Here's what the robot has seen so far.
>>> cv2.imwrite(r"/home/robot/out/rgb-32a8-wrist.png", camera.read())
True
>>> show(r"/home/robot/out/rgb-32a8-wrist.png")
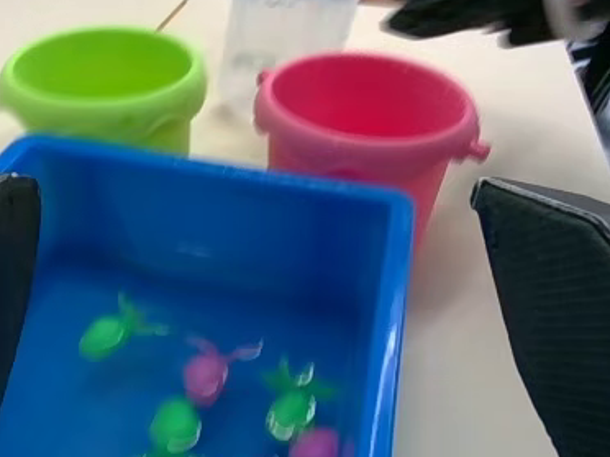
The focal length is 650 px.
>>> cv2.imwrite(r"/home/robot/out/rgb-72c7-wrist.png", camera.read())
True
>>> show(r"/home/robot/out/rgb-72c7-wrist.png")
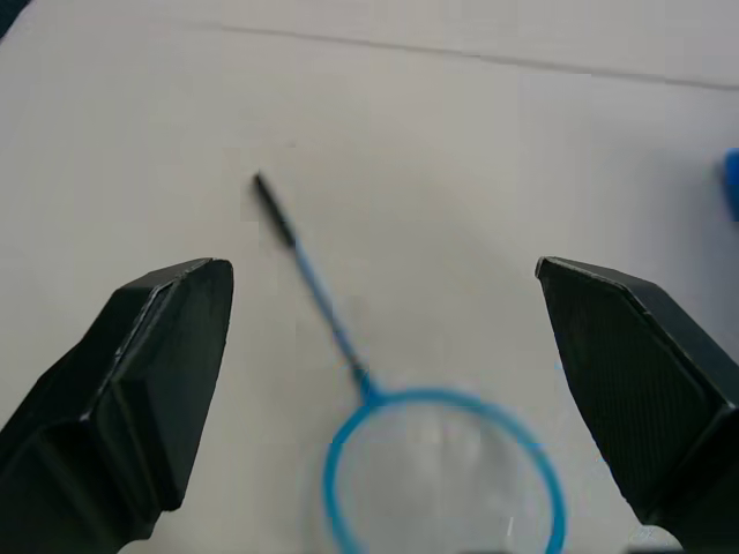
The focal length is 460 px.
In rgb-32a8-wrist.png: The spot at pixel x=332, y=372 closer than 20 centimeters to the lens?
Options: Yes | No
No
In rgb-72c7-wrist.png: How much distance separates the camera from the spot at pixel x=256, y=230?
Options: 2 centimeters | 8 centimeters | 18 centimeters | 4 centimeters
18 centimeters
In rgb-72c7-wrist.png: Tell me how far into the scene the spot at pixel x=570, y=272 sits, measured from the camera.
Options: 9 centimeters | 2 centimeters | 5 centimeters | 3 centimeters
9 centimeters
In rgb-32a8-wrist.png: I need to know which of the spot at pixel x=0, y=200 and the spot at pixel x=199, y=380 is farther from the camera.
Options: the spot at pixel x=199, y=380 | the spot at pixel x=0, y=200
the spot at pixel x=199, y=380
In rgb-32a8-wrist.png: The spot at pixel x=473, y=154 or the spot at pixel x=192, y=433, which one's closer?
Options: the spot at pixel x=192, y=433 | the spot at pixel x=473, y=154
the spot at pixel x=192, y=433
